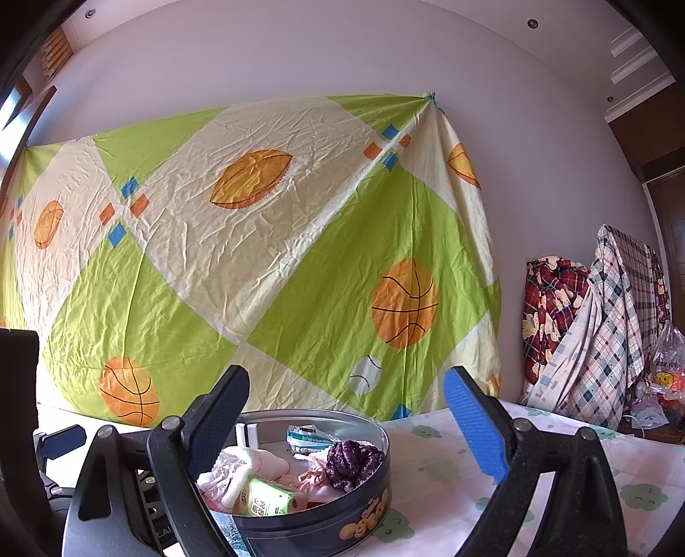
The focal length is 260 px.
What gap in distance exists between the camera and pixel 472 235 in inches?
19.89

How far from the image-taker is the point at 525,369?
0.525m

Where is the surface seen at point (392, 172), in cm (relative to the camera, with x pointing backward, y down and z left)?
(-49.2, -25.0, -9.7)

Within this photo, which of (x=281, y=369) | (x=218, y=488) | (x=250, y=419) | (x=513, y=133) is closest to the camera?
(x=218, y=488)

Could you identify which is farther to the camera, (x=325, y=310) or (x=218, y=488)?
(x=325, y=310)

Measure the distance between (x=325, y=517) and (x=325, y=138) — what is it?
0.579 metres

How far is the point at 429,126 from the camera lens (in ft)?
1.743

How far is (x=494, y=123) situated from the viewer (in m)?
0.596

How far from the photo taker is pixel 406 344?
1.551ft

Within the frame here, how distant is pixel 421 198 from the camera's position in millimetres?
502

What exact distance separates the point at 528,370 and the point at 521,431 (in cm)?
61.8

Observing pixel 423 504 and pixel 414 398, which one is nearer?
pixel 423 504

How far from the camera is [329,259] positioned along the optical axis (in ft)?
1.484

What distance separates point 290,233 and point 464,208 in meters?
0.375

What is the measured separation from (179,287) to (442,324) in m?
0.482

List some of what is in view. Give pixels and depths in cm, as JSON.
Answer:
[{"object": "mask packet", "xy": [311, 437], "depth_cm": 26.7}, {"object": "green packet", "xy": [266, 499], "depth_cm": 16.7}]

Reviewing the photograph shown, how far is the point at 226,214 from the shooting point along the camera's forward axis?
1.333 feet

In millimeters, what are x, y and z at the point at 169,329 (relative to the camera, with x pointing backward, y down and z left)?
(-367, 57, 294)
